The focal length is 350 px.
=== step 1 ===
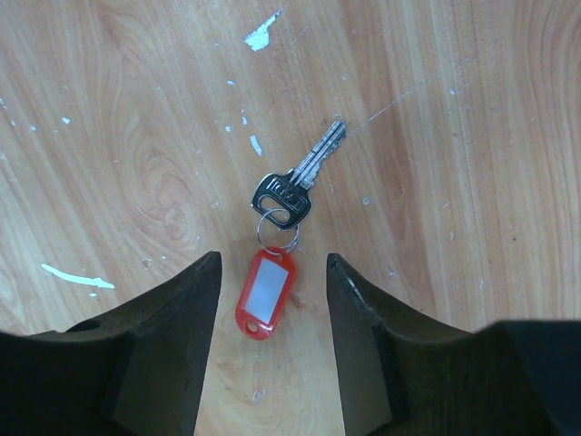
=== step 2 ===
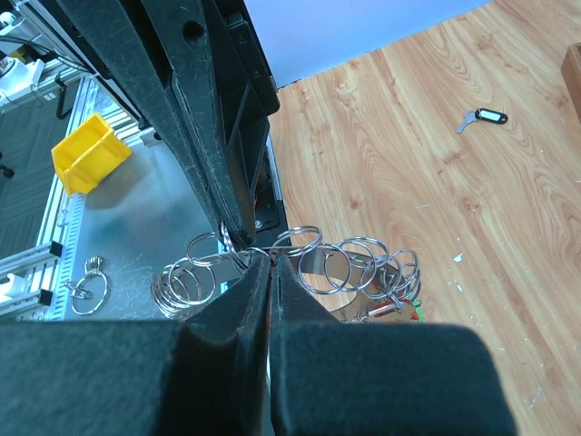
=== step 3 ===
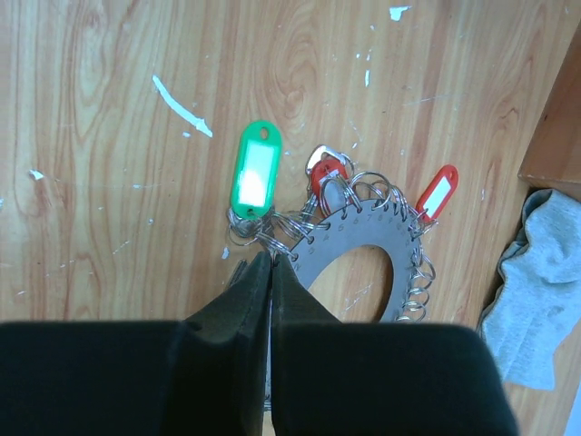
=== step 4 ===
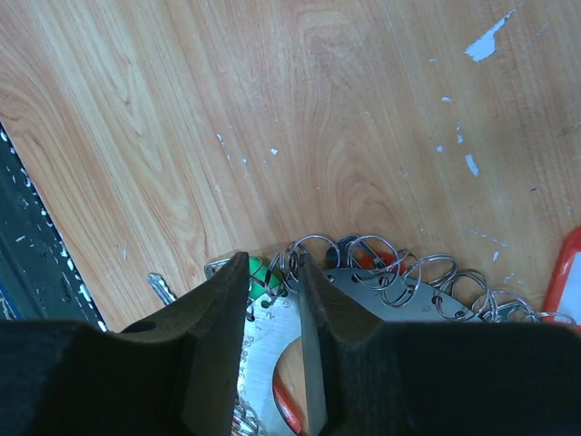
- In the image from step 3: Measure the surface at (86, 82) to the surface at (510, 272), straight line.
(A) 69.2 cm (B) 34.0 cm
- B
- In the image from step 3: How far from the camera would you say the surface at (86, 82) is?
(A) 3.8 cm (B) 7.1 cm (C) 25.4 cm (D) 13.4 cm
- D
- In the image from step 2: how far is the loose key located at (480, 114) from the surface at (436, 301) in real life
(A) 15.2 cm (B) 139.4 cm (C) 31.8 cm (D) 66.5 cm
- C
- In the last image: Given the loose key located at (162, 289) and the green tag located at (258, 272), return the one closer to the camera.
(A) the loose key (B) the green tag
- B
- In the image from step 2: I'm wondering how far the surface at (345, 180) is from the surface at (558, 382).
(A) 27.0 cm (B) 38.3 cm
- B
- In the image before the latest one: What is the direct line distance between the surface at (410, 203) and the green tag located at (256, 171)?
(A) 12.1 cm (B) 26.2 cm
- A
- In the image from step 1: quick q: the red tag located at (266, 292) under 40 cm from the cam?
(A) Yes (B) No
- A
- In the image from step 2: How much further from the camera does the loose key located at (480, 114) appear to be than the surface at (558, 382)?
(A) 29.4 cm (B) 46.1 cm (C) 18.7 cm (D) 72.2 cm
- C
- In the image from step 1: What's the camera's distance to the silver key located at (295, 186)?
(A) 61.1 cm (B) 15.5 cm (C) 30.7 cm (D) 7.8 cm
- B
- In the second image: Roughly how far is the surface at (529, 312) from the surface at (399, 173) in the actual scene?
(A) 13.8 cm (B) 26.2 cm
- B
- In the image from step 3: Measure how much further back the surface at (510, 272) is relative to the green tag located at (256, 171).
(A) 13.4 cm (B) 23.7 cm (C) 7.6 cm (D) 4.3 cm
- A
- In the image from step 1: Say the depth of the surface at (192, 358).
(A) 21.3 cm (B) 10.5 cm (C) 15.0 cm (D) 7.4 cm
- B
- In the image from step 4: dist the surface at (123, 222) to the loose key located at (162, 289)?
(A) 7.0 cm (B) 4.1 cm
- B
